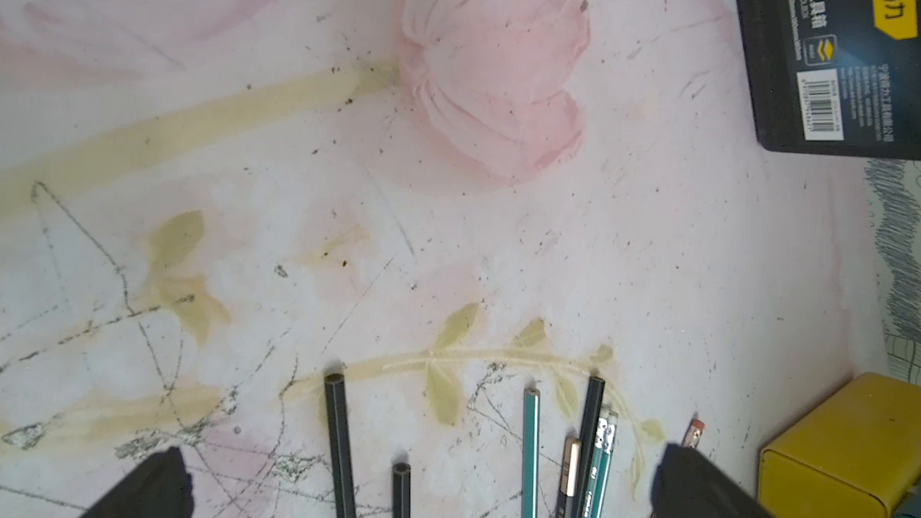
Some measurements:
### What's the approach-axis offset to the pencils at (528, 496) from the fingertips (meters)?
0.092m along the approach axis.

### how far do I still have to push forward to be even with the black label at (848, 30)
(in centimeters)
21.4cm along the approach axis.

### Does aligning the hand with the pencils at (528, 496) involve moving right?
Yep

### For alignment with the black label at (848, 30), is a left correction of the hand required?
Nope

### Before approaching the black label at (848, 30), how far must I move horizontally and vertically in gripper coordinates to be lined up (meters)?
You'd move 0.229m to the right and 0.042m up.

